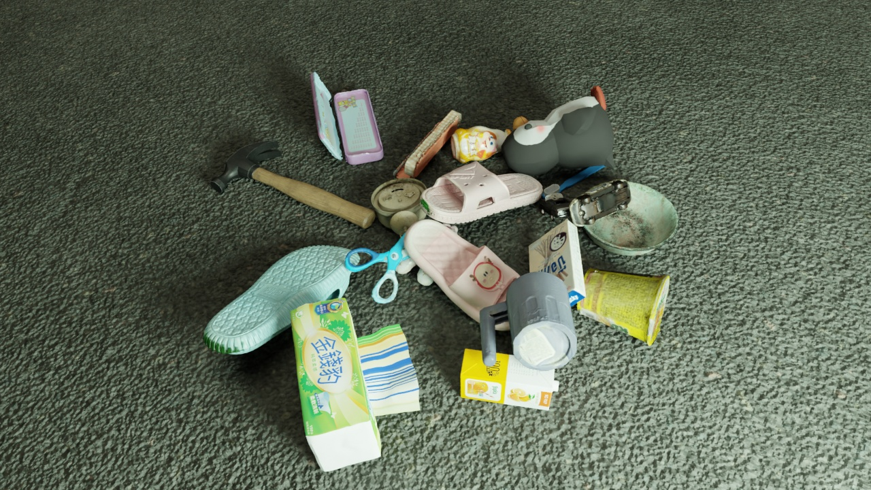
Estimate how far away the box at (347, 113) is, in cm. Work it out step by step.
Edges: (314, 71), (338, 159)
True span parallel to the image plane ≈ 17.5 cm
Apparent span = √((338 − 314)² + (159 − 71)²) = 91 px
Focal length ≈ 620 px
Depth = focal length × true span ÷ apparent span = 620 × 17.5 ÷ 91 = 119.2 cm
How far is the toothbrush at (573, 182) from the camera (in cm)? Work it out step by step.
Edges: (541, 196), (604, 165)
True span parallel to the image plane ≈ 12.3 cm
Apparent span = √((604 − 541)² + (196 − 165)²) = 70 px
Depth = focal length × true span ÷ apparent span = 620 × 12.3 ÷ 70 = 108.9 cm
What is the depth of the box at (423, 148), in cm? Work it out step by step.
Edges: (459, 113), (401, 178)
True span parallel to the image plane ≈ 16.1 cm
Apparent span = √((459 − 401)² + (178 − 113)²) = 87 px
Depth = focal length × true span ÷ apparent span = 620 × 16.1 ÷ 87 = 114.7 cm
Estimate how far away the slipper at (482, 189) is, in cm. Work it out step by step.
Edges: (427, 213), (538, 181)
True span parallel to the image plane ≈ 18.8 cm
Apparent span = √((538 − 427)² + (213 − 181)²) = 116 px
Depth = focal length × true span ÷ apparent span = 620 × 18.8 ÷ 116 = 100.5 cm
